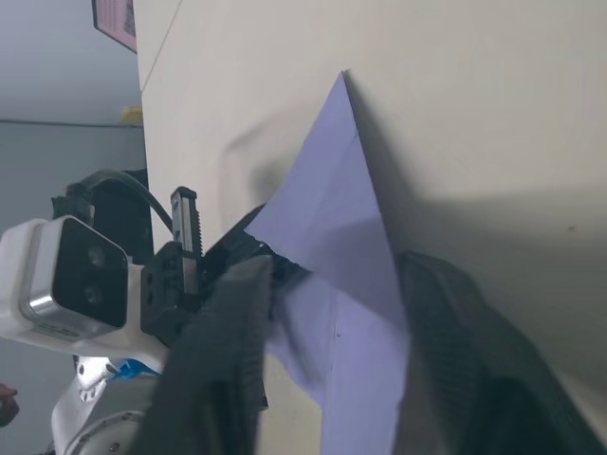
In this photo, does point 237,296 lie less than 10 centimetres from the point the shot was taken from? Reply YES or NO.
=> YES
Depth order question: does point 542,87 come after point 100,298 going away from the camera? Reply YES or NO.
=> NO
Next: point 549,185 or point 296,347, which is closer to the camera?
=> point 549,185
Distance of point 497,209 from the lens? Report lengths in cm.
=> approx. 8.9 centimetres
